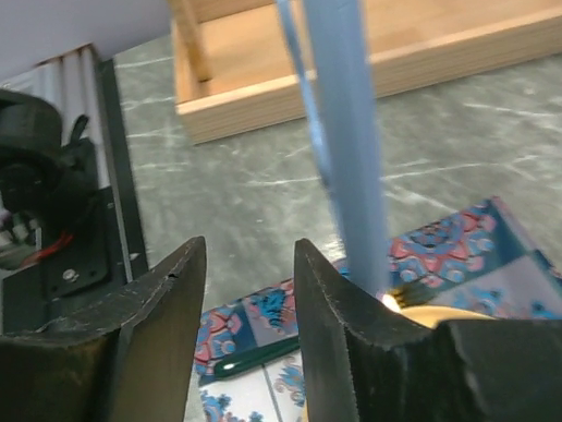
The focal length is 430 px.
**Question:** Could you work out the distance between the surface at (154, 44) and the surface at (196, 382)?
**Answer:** 47.1 cm

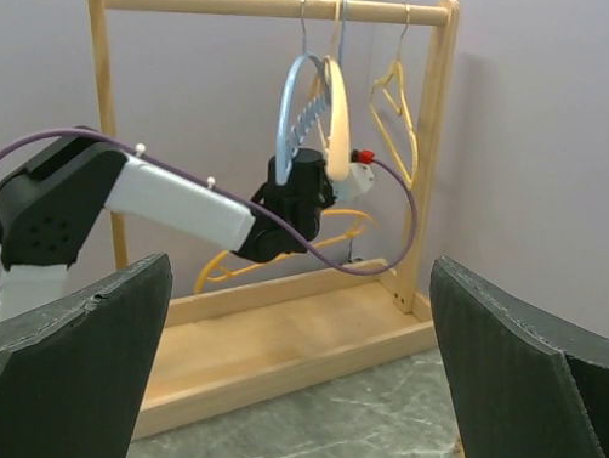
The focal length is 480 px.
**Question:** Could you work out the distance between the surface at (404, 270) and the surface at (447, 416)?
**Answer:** 28.7 cm

